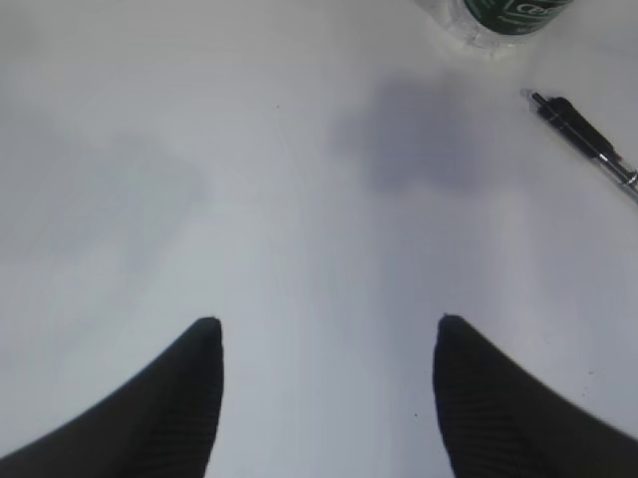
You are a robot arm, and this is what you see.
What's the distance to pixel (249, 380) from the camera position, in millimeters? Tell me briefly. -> The range from the camera to pixel (249, 380) is 283 millimeters.
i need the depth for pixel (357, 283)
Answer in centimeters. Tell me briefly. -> From where the picture was taken, pixel (357, 283) is about 28.7 centimeters away.
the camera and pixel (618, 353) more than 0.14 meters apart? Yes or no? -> Yes.
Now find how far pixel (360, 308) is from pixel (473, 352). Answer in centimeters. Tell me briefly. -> Measured in 3D, the distance from pixel (473, 352) to pixel (360, 308) is 19.2 centimeters.
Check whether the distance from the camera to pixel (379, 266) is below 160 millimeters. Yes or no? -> No.
